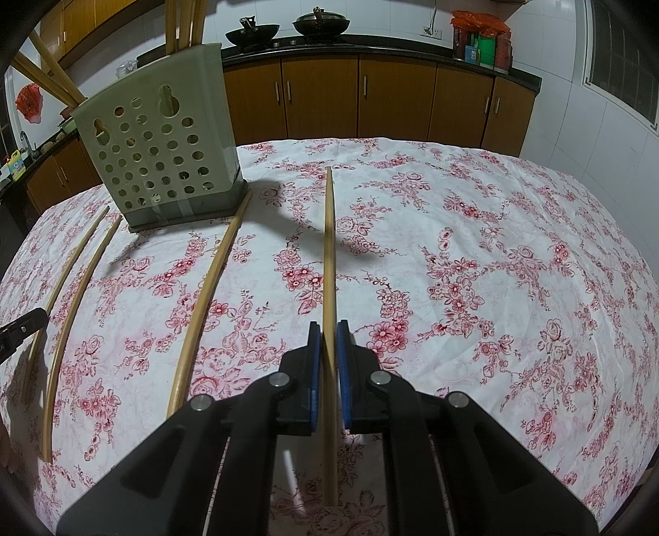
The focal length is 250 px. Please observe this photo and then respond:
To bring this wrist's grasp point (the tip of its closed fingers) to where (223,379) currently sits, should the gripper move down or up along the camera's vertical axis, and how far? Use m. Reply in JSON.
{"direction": "down", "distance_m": 0.021}

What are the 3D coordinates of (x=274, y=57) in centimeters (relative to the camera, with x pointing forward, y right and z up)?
(88.6, -25.7, 101.8)

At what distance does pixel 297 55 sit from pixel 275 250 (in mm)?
1241

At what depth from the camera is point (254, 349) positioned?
12.7cm

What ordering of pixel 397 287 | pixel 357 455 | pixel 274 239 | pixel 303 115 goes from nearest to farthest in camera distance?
1. pixel 357 455
2. pixel 397 287
3. pixel 274 239
4. pixel 303 115

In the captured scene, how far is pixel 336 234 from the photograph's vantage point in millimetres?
184

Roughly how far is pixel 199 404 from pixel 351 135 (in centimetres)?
141.8

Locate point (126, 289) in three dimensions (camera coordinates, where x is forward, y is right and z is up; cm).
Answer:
(15.2, -15.9, -1.6)

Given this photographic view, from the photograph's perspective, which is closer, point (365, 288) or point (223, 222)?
point (365, 288)

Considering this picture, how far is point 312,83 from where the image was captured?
1010 millimetres

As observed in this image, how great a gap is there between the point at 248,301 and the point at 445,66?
1473 millimetres

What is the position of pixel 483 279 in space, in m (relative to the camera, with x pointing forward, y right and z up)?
(0.153, 0.109, -0.007)

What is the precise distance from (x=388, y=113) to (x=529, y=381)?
138.5 centimetres

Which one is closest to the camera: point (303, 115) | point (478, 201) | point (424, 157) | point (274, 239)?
point (274, 239)

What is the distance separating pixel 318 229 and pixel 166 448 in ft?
0.547

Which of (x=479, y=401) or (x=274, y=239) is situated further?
(x=274, y=239)

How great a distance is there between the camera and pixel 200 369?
0.118 metres

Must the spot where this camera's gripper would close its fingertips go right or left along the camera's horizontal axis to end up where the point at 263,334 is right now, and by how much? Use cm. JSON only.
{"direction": "left", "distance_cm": 3.6}

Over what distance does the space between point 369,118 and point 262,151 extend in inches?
44.85

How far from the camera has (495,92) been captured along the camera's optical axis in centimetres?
94.9

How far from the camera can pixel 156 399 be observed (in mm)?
104

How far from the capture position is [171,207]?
0.622 feet

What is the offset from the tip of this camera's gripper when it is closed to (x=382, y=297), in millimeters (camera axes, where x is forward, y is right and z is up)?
(17, 31, 20)

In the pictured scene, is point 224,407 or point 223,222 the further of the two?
point 223,222

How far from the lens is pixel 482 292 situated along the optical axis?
145 millimetres

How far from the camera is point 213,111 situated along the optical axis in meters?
0.138

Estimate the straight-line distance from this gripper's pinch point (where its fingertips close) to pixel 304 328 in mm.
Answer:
16
